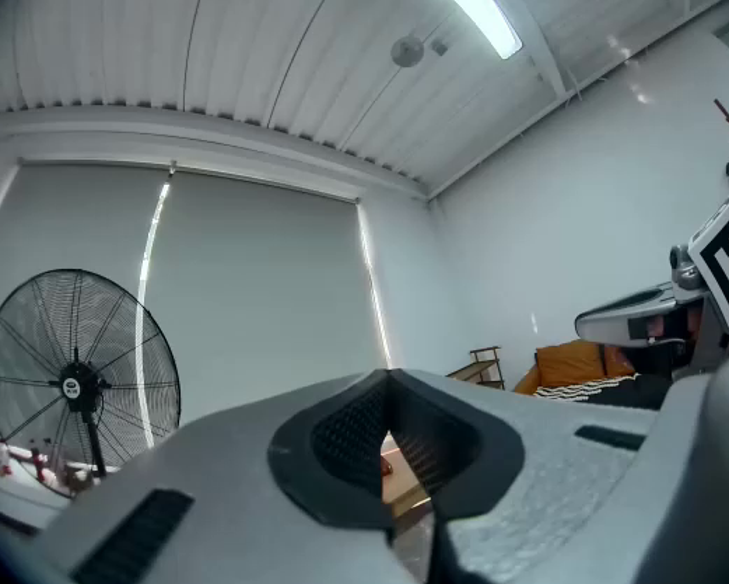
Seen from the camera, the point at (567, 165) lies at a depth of 124 centimeters.
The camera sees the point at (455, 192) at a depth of 233 centimeters.
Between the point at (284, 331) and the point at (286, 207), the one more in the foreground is the point at (284, 331).
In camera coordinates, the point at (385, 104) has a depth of 139 centimeters.
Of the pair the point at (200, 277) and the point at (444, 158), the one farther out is the point at (444, 158).
